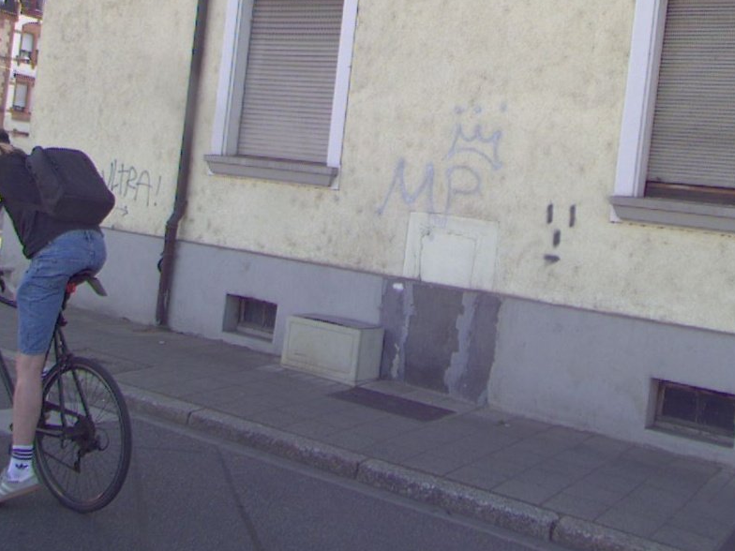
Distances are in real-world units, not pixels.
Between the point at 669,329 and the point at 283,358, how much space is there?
3.18 m

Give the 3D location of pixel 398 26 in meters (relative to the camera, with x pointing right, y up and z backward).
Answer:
(0.27, 2.04, -7.77)

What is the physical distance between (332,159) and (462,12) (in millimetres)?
1679

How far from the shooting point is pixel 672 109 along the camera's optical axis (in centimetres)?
671

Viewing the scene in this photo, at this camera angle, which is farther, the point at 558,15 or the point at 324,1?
the point at 324,1

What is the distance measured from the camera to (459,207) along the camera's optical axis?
7.48m

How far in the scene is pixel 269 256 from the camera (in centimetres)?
850

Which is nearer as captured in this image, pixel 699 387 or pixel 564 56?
pixel 699 387

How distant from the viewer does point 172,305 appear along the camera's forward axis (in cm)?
909

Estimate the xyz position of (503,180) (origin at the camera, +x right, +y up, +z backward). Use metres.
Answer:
(1.09, 0.73, -7.29)

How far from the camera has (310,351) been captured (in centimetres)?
766

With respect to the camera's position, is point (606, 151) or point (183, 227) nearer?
point (606, 151)

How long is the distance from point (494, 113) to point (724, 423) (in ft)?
12.7

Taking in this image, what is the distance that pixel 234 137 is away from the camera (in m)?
8.89

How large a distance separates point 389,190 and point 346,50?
50.4 inches

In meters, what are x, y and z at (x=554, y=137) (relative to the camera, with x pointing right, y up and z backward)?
(1.45, 1.03, -7.04)

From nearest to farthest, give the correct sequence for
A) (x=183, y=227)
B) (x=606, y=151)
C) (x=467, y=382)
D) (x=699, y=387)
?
(x=699, y=387) → (x=606, y=151) → (x=467, y=382) → (x=183, y=227)

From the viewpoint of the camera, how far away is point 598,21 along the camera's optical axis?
6834 millimetres

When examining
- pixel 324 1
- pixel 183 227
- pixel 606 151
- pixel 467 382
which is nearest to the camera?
pixel 606 151

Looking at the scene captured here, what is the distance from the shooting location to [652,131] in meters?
6.77

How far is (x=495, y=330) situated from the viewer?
23.8ft

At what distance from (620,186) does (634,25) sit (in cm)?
114

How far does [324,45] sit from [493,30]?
1.81m
